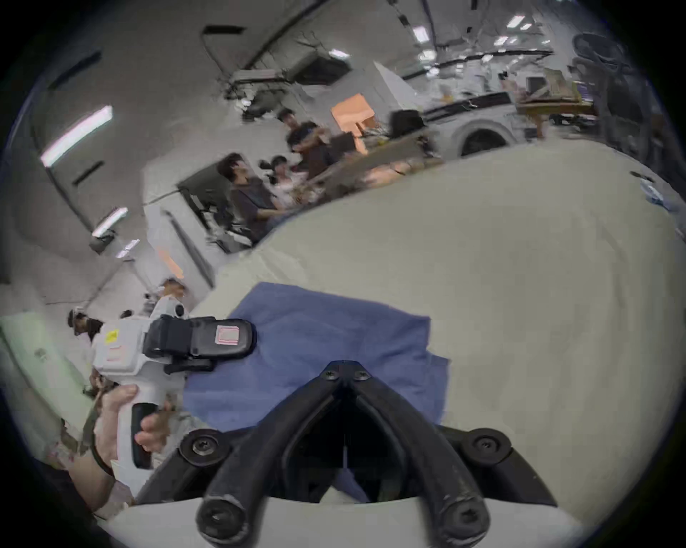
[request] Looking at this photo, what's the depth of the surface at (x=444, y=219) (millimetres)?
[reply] Around 394 mm.
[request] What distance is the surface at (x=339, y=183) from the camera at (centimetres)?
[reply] Its depth is about 137.6 cm.
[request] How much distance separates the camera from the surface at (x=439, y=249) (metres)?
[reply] Depth: 0.324 m.
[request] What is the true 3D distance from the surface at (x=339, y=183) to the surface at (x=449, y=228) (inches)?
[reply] It comes to 46.7 in.
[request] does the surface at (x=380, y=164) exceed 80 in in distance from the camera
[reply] no
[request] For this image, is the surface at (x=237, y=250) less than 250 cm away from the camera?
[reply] no
